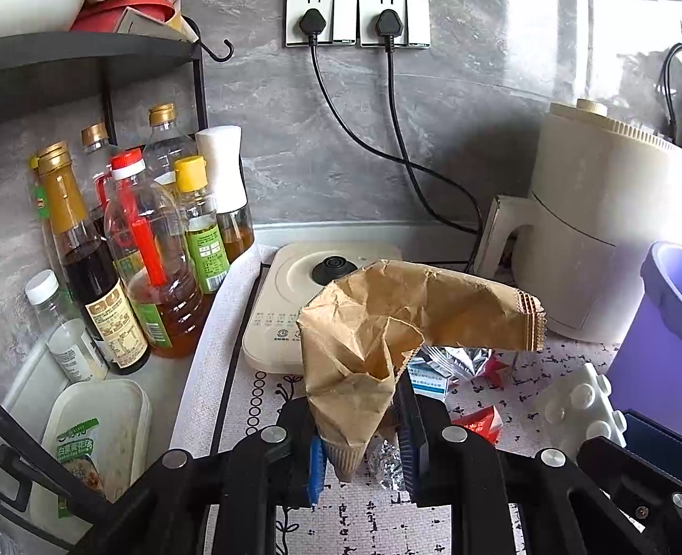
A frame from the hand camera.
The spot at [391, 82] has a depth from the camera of three hundred fifty millimetres.
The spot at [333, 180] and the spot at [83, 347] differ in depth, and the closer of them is the spot at [83, 347].
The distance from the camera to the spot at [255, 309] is three hundred forty-eight millimetres.
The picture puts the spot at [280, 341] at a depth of three hundred six millimetres.
